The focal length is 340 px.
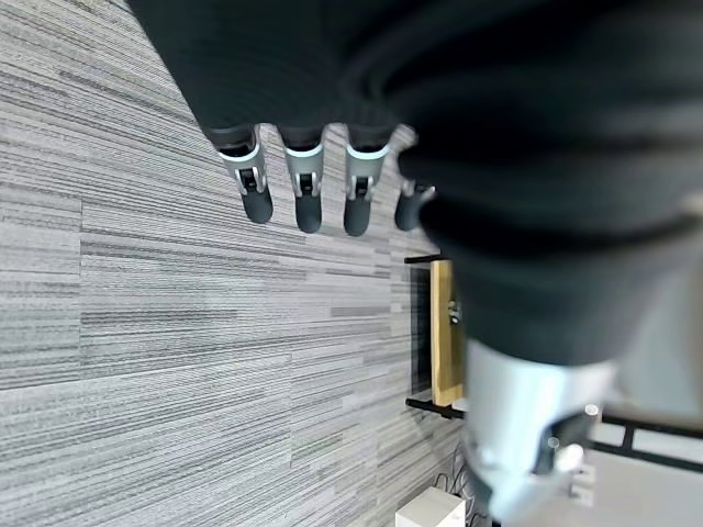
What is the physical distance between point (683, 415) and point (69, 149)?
5.102 ft

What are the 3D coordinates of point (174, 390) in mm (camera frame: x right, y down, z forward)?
(-356, 204, 660)

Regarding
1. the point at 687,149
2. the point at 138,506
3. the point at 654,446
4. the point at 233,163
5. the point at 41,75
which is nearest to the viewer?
the point at 687,149

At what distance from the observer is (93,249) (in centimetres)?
56.2

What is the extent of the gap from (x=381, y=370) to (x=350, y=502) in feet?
1.307

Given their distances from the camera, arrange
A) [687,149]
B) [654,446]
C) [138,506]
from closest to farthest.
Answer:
[687,149], [138,506], [654,446]

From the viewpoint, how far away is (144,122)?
0.616m

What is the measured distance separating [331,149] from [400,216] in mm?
910

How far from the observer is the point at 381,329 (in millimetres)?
1172

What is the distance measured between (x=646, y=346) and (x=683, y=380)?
12.2 centimetres

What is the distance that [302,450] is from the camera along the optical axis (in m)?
0.900

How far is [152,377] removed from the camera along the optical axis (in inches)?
24.82

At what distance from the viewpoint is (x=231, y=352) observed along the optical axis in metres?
0.752

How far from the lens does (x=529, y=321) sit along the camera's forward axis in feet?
0.180

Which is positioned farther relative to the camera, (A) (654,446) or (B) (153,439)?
(A) (654,446)

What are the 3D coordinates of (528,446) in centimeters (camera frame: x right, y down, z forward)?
(3.0, 2.9, 6.1)

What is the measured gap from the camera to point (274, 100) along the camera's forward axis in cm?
7.6

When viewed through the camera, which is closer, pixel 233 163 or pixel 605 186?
pixel 605 186

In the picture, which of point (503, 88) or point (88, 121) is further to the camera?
point (88, 121)

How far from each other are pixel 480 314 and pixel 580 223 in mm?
22

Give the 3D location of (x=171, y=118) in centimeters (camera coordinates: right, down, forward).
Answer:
(-35.7, -31.6, 65.3)

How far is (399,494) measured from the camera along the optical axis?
1.228 meters

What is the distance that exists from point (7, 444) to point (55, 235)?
30.8 centimetres
